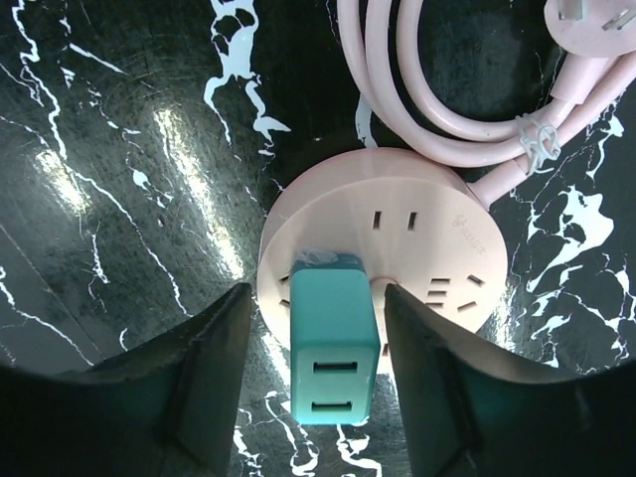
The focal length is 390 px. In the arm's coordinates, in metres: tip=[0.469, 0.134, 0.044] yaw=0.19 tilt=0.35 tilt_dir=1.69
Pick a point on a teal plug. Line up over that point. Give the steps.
Teal plug: at (334, 328)
Where the gripper would land: (317, 293)
Gap right in the image ≈ 0.004 m
Gap up in the image ≈ 0.012 m, ignoring height (the point only appears below the landing spot because of the viewpoint)
Image right, in the arm's axes = (cos(yaw), sin(yaw)) = (cos(0.19), sin(0.19)) = (0.982, 0.189)
Image up, in the arm's axes = (-sin(yaw), cos(yaw)) = (-0.189, 0.982)
Move = gap right × image right + gap up × image up = 0.004 × (0.982, 0.189) + 0.012 × (-0.189, 0.982) = (0.002, 0.013) m
Target = tip + move = (0.469, 0.134) + (0.002, 0.013) = (0.471, 0.147) m
Length of the move = √(0.002² + 0.013²) = 0.013 m
Lined up before the move (within 0.02 m)? 0.013 < 0.02, so yes
